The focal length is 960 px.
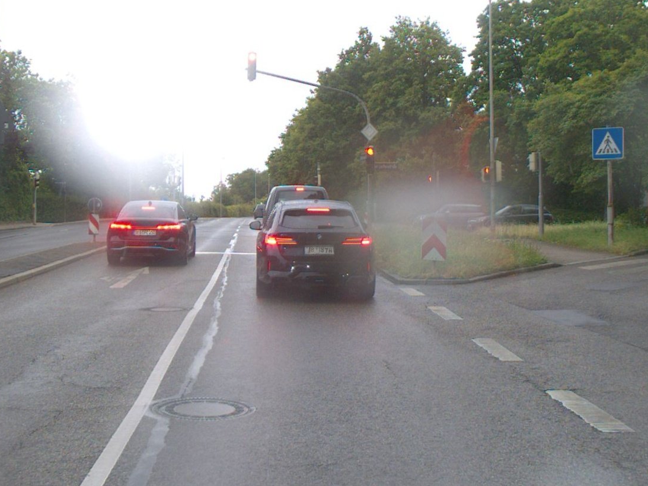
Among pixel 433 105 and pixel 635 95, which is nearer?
pixel 635 95

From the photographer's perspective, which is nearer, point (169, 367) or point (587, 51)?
point (169, 367)

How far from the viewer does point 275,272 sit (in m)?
14.3

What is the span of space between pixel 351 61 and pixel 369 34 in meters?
2.98

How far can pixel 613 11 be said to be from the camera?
186 ft

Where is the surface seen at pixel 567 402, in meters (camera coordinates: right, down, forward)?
(1.92, 1.19, 7.65)

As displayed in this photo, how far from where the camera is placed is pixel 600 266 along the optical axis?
71.4ft

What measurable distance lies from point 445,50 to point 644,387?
64324 mm

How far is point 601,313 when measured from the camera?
13.3 m

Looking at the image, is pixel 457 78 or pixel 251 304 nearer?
pixel 251 304

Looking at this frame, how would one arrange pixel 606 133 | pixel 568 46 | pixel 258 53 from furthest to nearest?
pixel 568 46
pixel 258 53
pixel 606 133

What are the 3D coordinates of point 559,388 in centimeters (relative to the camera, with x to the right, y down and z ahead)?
(198, 116, 817)

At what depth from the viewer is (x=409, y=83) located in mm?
71906

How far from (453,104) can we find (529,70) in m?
7.92

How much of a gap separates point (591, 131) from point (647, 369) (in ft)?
68.2

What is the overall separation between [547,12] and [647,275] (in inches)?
1769

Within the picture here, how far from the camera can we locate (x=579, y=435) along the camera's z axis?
6.56 meters

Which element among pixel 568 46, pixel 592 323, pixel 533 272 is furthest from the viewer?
pixel 568 46

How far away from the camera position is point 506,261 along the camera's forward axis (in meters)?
19.9

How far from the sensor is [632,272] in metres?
20.1

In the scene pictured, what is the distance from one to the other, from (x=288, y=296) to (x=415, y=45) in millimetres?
58323

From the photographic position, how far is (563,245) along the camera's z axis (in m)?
29.7

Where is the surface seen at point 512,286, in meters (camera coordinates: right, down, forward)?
(3.40, 0.75, 17.43)
